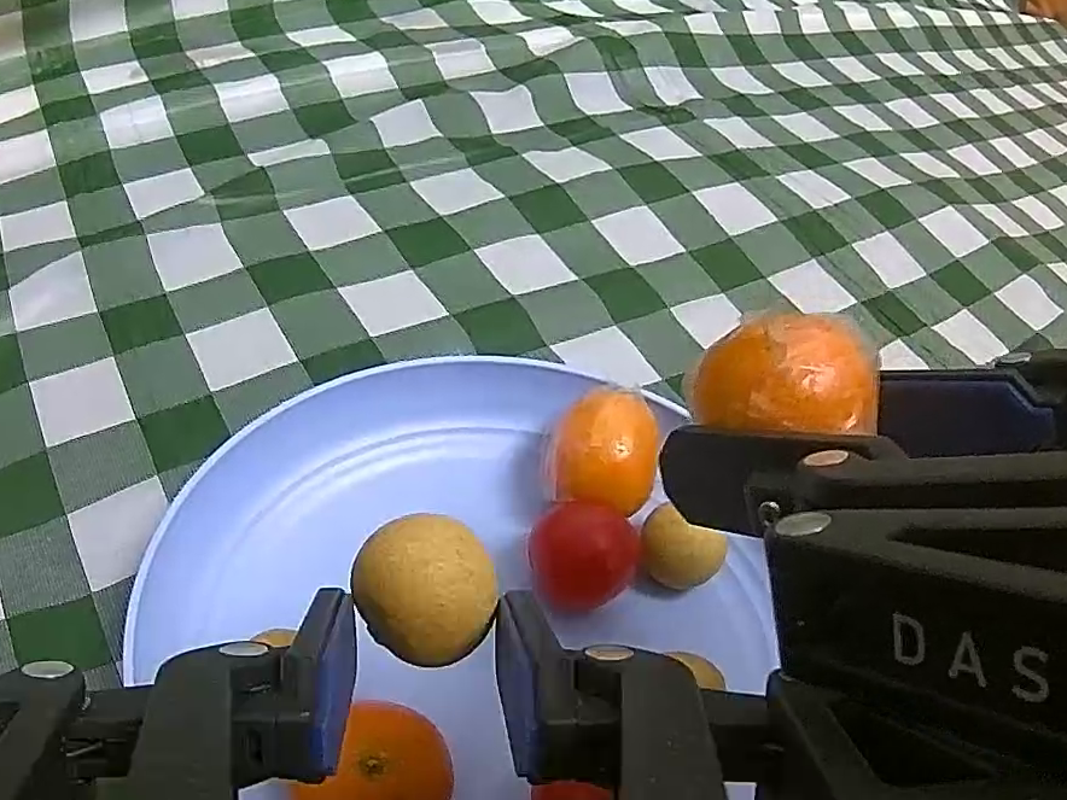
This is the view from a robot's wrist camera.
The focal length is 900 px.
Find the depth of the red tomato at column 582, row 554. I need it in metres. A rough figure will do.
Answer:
0.25 m
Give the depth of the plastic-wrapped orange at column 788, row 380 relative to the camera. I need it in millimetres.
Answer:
158 mm
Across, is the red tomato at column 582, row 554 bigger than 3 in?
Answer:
No
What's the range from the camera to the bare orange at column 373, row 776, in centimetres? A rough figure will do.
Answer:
19 cm
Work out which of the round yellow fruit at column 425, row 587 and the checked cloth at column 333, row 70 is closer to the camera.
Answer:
The round yellow fruit
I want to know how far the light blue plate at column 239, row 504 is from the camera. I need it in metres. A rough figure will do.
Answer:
0.26 m
